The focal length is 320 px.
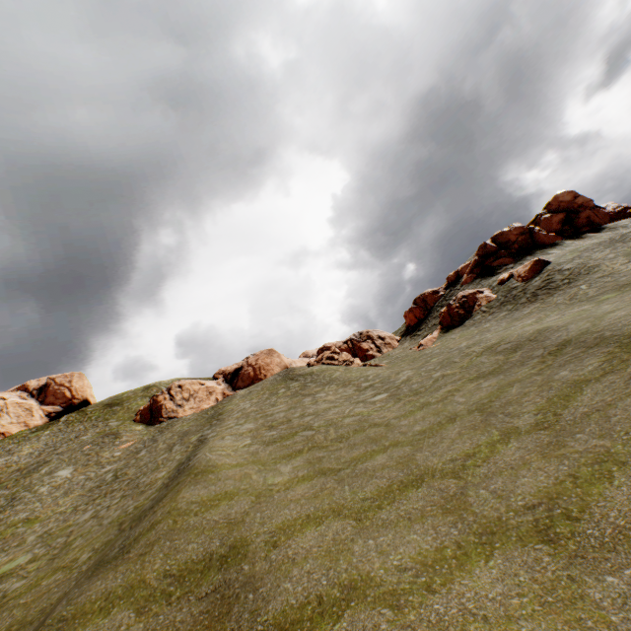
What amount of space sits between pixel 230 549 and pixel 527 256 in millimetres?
39863

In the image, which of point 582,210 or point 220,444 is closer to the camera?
point 220,444

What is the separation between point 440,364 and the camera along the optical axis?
75.3ft

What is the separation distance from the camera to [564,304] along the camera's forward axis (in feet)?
69.7

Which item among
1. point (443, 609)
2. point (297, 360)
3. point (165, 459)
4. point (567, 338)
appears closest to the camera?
point (443, 609)

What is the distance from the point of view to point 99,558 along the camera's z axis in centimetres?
1291

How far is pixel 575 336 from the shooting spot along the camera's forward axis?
13945 millimetres

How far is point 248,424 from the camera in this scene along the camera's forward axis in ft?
78.7

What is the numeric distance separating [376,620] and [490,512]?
343cm

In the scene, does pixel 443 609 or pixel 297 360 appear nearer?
pixel 443 609

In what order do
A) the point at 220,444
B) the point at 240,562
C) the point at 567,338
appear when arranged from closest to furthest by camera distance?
the point at 240,562
the point at 567,338
the point at 220,444

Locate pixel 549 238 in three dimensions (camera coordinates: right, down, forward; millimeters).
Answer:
(27925, -9230, 37625)

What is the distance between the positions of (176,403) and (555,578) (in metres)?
49.2

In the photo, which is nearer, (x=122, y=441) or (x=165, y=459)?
(x=165, y=459)

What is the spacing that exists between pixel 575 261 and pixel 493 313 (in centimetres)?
732

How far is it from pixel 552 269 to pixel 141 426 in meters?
52.9

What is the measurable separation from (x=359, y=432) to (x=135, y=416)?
49.4m

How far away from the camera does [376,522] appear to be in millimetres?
8250

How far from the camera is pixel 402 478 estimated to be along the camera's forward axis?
9.88 m

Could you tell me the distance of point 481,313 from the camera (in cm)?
3167

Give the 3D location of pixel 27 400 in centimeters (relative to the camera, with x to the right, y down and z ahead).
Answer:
(-5687, 1682, 6222)

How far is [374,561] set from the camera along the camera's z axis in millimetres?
6844

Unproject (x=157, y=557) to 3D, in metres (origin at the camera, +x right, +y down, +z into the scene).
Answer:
(-4.91, 7.50, 9.78)
